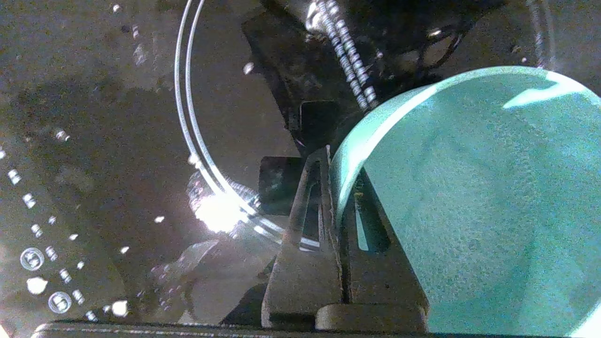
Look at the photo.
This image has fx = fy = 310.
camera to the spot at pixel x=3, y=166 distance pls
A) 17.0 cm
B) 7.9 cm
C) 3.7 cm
A
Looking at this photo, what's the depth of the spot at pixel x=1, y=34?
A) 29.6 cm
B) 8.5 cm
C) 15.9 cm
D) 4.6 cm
C
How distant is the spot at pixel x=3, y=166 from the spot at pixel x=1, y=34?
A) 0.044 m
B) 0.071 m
B
